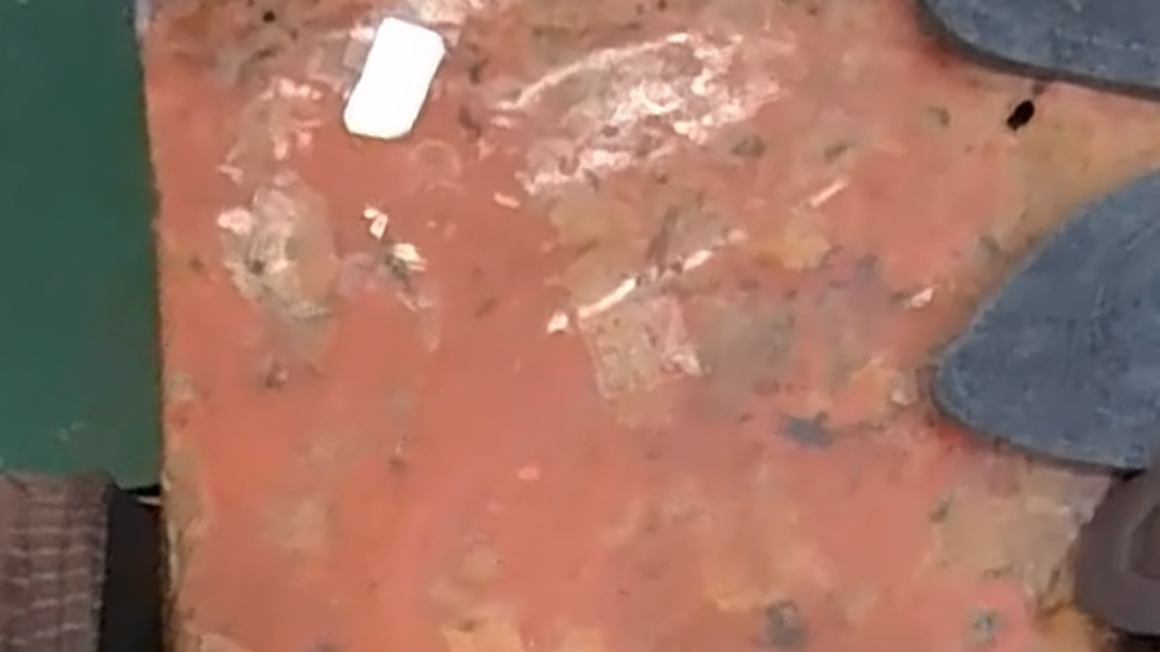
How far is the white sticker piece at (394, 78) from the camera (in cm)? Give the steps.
Opposite edges: (418, 23), (370, 139)
Actual size ~ 3.6 cm
Size in pixels = sqrt((418 - 370)**2 + (139 - 23)**2) = 126 px
Focal length ~ 1290 px
Distance from the camera = focal length * actual size / size in pixels = 1290 * 3.6 / 126 = 36.9 cm
